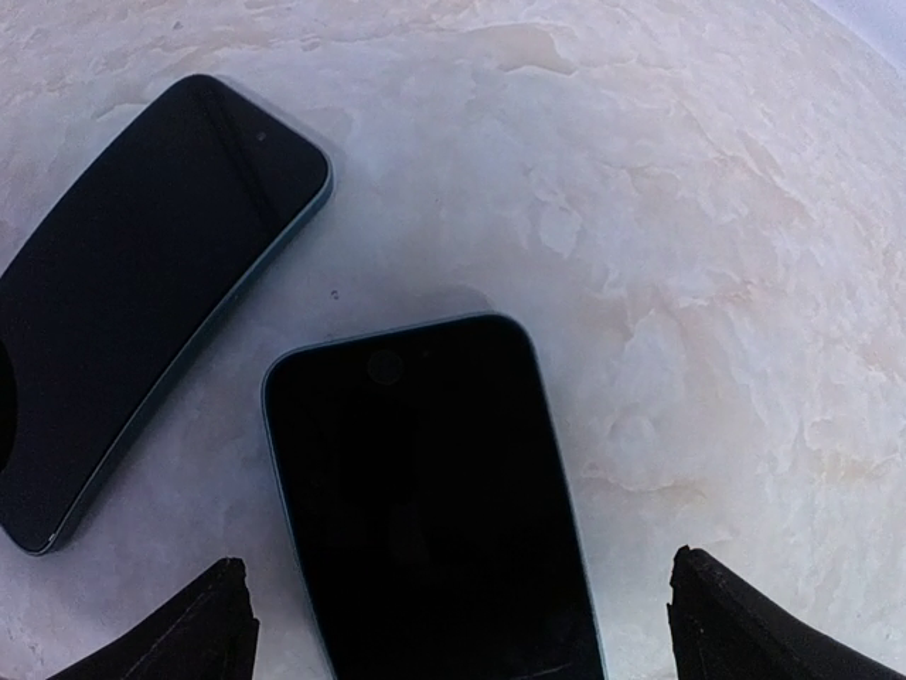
How much should the hand move in the plane at right angles to the fingers to point right at the phone at 426,496 in cm? Format: JSON Use signs: + is right and down.
Answer:
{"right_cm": -0.8, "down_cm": -0.1}
Is the gripper going to be short of the phone at 426,496 even after moving 1.3 centimetres in the direction it points? Format: JSON
Answer:
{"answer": true}
